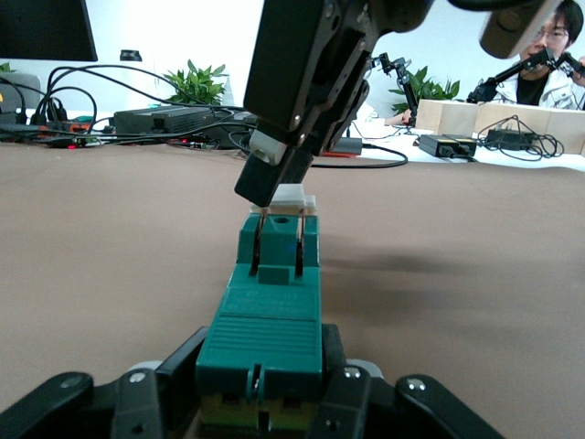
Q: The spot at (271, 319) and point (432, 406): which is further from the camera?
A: the spot at (271, 319)
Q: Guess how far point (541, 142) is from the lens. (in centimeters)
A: ~83.5 centimeters
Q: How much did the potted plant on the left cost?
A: I can't tell the plant's price from the photo.
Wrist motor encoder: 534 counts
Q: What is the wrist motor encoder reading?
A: 534 counts
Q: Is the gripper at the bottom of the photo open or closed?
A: It is closed around a green object.
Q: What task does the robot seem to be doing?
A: Handling a green part with two robot arms.
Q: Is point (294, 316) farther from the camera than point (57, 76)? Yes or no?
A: no
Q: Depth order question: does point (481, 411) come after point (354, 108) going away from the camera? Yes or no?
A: no
